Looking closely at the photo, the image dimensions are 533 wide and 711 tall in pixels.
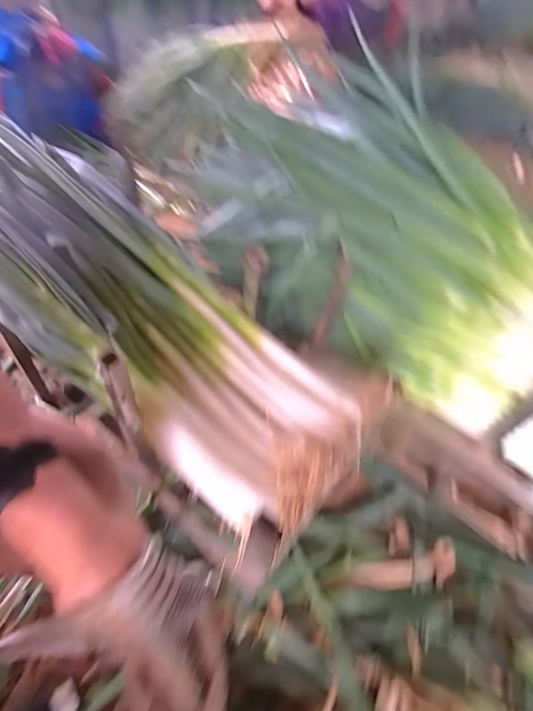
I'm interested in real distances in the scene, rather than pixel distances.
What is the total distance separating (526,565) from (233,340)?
0.61m

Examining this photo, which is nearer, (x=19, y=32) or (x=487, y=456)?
(x=487, y=456)

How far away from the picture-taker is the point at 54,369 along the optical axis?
1.846 ft

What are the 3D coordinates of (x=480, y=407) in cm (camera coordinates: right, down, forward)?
(33.3, 8.4, 66.0)

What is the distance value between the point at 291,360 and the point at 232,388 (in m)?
0.11

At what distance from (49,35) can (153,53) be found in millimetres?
408

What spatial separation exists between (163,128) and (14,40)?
1.725 feet

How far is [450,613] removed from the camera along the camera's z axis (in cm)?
61.9

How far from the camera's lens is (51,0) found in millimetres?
1355

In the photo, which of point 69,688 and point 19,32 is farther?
point 19,32

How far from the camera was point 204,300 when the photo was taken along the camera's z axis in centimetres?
63.6

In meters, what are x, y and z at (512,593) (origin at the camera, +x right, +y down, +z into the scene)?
(0.388, 0.385, 0.671)

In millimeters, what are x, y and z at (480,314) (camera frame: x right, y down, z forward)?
(284, -54, 565)

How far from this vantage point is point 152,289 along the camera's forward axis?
605 mm

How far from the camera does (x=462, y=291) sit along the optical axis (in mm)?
570

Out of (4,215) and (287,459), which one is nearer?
(287,459)

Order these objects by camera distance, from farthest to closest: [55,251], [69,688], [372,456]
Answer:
[372,456] → [55,251] → [69,688]

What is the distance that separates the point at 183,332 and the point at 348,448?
11.70 inches

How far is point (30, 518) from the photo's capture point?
0.23 m

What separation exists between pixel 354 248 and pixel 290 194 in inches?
4.89

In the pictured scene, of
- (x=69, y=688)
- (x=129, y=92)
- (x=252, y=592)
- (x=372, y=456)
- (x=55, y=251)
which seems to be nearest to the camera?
(x=69, y=688)

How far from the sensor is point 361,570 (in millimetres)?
644

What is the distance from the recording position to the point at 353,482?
0.79m
